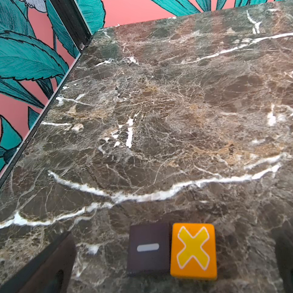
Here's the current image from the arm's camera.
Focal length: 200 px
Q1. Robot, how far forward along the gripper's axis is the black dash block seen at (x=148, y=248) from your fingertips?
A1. Approx. 0.027 metres.

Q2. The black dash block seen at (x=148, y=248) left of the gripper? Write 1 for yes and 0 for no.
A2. 1

